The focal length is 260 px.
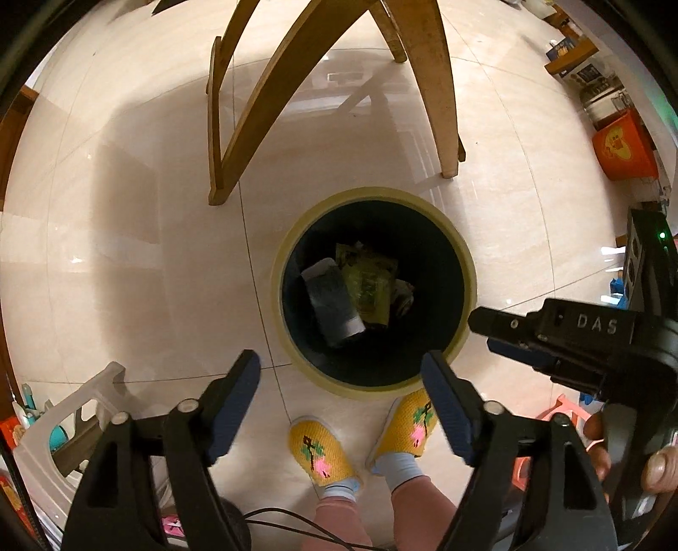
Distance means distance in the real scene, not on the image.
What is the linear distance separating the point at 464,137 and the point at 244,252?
598 millimetres

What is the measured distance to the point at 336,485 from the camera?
1.524 feet

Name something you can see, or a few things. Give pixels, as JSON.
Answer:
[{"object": "orange bucket", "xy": [623, 144]}, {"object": "silver box", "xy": [333, 303]}, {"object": "white plastic stool", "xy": [46, 432]}, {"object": "yellow-green bag", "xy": [371, 284]}]

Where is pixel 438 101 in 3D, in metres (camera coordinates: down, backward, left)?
(-0.198, -0.212, -0.108)

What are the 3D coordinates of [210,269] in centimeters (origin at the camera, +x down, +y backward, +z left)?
(-3.7, -50.0, 26.7)

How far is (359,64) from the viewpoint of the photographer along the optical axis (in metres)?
0.504

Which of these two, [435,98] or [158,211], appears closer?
[435,98]

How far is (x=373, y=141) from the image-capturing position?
1.682 ft

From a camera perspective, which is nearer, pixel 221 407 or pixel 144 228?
pixel 221 407

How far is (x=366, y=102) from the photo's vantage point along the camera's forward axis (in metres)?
0.510

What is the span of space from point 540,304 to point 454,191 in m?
0.396

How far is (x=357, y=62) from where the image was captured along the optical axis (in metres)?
0.504

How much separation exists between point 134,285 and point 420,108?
0.821m

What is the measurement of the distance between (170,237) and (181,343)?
236 mm

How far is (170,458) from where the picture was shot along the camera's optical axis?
0.157 feet

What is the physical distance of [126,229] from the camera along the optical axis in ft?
1.566

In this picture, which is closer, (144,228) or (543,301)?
(144,228)

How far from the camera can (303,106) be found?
49.8 centimetres
